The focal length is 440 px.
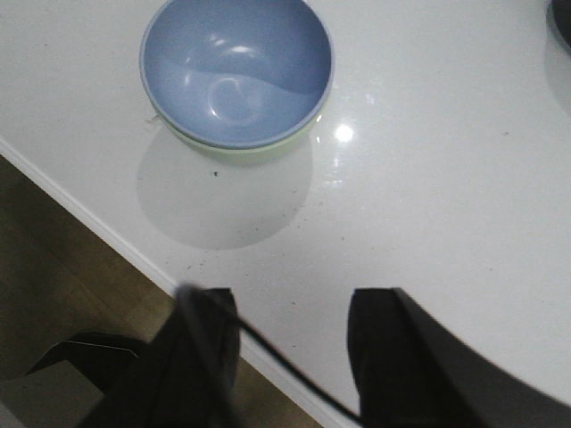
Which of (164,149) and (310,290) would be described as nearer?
(310,290)

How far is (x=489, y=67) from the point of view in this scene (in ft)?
1.314

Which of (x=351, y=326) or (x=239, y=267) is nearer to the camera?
(x=351, y=326)

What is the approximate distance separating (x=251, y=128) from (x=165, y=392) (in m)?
0.293

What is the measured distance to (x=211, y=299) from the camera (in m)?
0.103

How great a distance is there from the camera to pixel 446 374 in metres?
0.074

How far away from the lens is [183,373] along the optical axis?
0.261 feet

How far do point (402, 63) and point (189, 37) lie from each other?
0.625 feet

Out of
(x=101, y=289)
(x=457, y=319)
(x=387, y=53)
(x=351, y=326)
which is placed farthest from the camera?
(x=101, y=289)

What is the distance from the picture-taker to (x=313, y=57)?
33.6cm

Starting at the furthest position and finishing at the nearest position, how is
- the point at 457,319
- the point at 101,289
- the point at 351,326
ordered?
the point at 101,289 > the point at 457,319 > the point at 351,326

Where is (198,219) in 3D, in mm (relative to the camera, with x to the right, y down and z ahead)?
(-65, 12, 338)

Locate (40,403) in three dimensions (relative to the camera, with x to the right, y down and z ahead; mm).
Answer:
(-370, 305, 677)

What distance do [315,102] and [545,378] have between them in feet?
0.804

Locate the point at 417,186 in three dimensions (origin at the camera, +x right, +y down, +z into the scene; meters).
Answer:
(0.108, -0.014, 0.351)

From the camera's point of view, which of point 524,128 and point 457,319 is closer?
point 457,319

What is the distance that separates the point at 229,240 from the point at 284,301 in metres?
0.062

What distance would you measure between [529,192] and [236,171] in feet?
0.765

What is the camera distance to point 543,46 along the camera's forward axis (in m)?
0.411

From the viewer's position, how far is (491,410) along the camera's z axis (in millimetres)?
67

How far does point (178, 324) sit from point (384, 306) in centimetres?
4.5

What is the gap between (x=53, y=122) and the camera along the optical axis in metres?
0.370

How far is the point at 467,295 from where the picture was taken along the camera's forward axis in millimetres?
318
